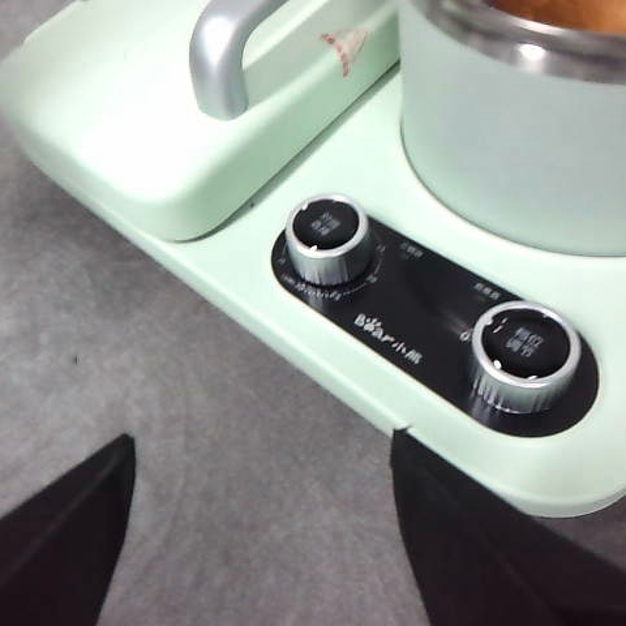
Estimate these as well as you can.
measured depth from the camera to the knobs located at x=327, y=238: 228mm
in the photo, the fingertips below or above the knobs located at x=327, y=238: below
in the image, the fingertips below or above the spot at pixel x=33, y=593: above
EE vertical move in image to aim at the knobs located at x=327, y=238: up
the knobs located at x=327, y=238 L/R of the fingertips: right
